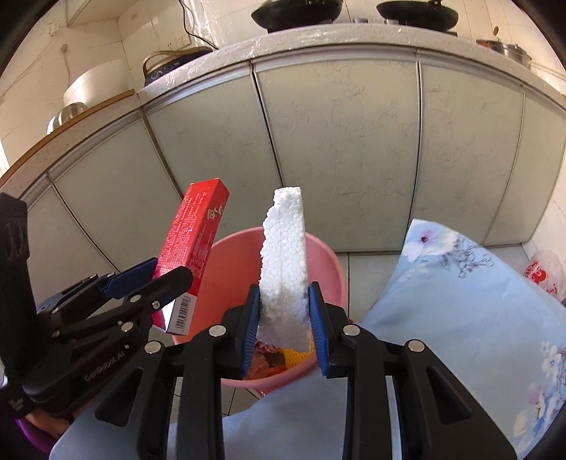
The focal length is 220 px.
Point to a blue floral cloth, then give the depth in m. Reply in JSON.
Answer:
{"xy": [460, 300], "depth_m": 0.177}

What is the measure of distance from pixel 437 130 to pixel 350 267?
560 millimetres

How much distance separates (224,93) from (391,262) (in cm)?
78.6

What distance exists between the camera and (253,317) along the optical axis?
0.099m

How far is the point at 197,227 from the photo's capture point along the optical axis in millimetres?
162

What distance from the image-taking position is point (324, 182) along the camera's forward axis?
1.993ft

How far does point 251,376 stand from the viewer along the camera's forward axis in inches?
11.33

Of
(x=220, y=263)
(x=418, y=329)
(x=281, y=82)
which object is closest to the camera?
(x=418, y=329)

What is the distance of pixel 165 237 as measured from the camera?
2.145 feet

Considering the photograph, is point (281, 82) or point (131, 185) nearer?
point (281, 82)

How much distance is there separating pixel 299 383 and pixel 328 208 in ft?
1.853

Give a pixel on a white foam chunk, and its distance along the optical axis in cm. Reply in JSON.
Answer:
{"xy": [284, 262], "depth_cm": 12.8}

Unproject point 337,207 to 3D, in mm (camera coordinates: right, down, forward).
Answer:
(166, -81, 664)

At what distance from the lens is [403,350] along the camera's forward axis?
0.218ft

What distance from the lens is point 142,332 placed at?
3.23 inches

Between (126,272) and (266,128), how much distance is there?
494 millimetres

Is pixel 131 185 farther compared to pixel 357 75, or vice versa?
pixel 131 185

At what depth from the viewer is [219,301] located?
12.92 inches

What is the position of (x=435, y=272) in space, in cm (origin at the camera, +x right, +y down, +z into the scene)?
(17.9, 4.5, 20.9)
